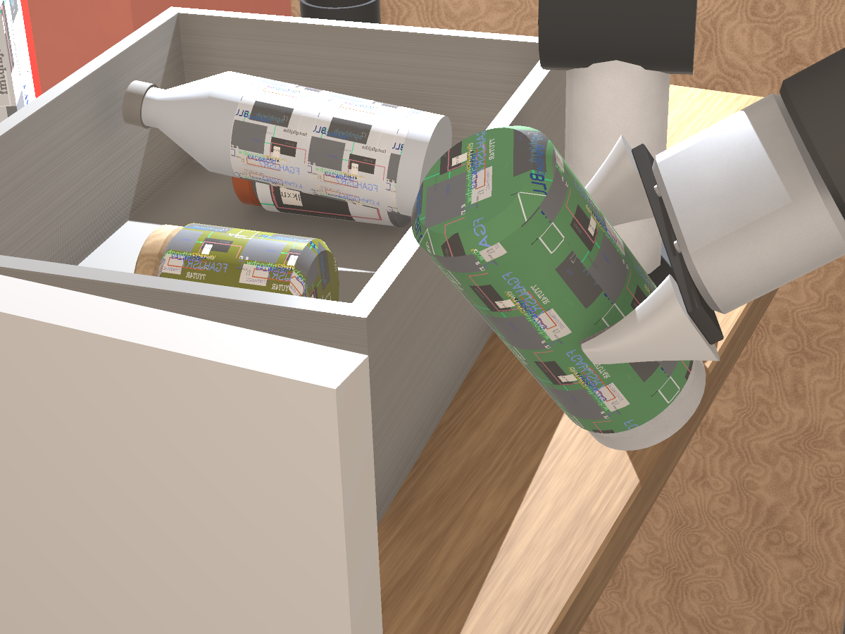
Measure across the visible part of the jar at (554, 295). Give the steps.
Real span ≈ 6.1 cm
Endpoints: (499, 336), (625, 244)
Span in pixels = √((625 − 499)² + (336 − 244)²) = 156 px
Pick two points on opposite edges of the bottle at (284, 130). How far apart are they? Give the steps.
Real span ≈ 6.6 cm
Endpoints: (273, 185), (295, 84)
Span in pixels = √((295 − 273)² + (185 − 84)²) = 103 px
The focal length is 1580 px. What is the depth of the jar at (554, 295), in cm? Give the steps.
Distance = focal length × real span ÷ span in pixels = 1580 × 6.1 ÷ 156 = 61.8 cm
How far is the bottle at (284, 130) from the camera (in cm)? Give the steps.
Distance = focal length × real span ÷ span in pixels = 1580 × 6.6 ÷ 103 = 101.2 cm
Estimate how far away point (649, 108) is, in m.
0.892
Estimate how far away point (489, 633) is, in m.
0.718
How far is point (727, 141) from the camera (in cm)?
62.0
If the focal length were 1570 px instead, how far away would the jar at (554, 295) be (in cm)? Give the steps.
Distance = focal length × real span ÷ span in pixels = 1570 × 6.1 ÷ 156 = 61.4 cm
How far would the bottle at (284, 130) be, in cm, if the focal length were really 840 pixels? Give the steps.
Distance = focal length × real span ÷ span in pixels = 840 × 6.6 ÷ 103 = 53.8 cm
